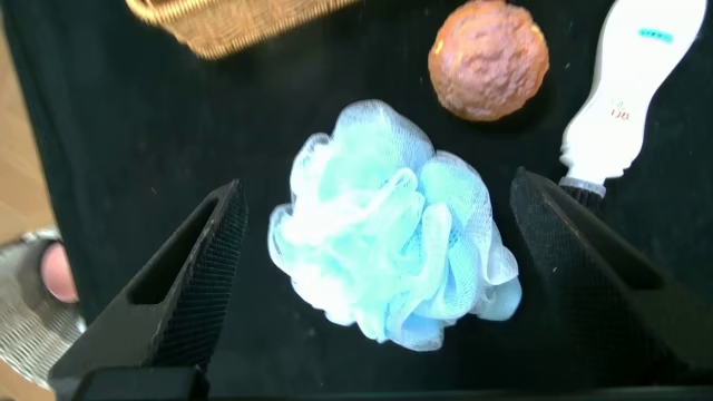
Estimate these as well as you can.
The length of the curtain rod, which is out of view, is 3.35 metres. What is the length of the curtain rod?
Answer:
3.35 metres
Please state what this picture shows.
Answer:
The picture shows a light blue mesh bath puff on a black surface between the jaws of a gripper, with several other objects around it.
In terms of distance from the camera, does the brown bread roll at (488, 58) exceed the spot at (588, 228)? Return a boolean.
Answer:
true
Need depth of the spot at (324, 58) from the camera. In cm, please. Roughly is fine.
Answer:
29
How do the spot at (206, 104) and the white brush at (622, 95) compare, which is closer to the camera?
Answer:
white brush at (622, 95)
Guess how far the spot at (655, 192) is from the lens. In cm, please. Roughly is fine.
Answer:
24
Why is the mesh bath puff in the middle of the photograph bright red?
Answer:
The mesh bath puff is light blue, not red.
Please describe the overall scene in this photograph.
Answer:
A light blue mesh bath puff lies on a black surface, between the two dark jaws of a gripper. A round, brownish-pink object resembling a bread roll and a white-handled item are near the top right, and part of a woven basket is visible at the top. At the left edge, a silvery container holding something pink sits beyond the black surface.
